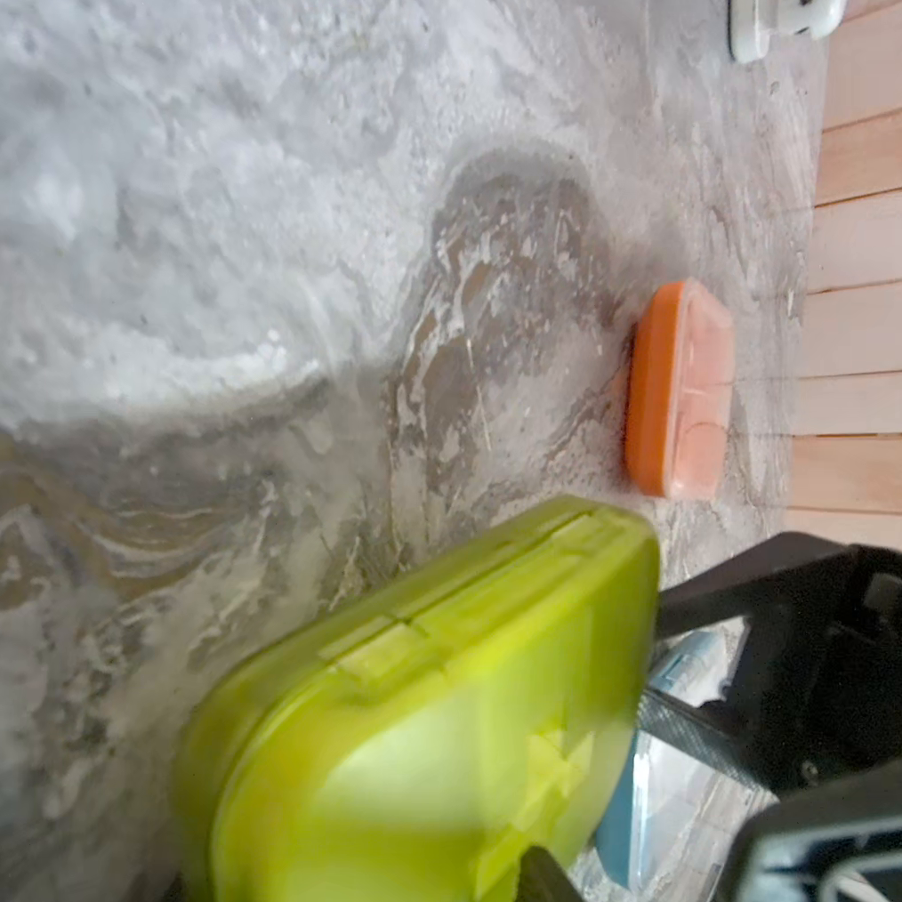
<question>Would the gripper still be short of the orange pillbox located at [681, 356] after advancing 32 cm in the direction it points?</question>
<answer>no</answer>
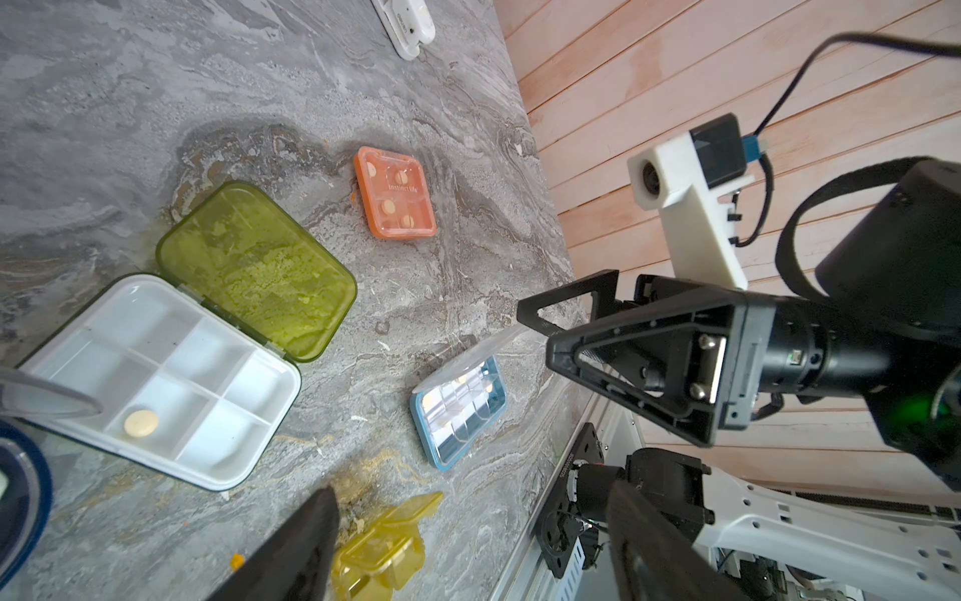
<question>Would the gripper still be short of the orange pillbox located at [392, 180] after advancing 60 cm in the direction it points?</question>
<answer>no</answer>
